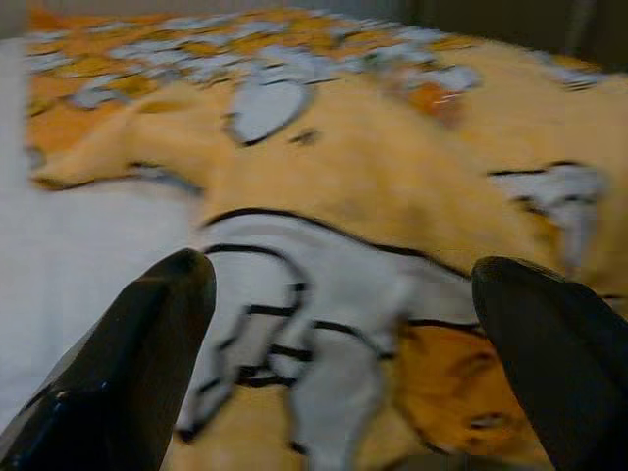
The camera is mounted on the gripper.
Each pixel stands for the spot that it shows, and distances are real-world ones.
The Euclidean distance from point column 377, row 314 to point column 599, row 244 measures 12 inches.
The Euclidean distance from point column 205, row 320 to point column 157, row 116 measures 13 inches.
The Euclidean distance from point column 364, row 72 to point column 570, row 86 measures 12 inches.
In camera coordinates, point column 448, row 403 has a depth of 14 inches.
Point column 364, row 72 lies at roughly 24 inches from the camera.
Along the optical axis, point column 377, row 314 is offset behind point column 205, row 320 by 8 inches.
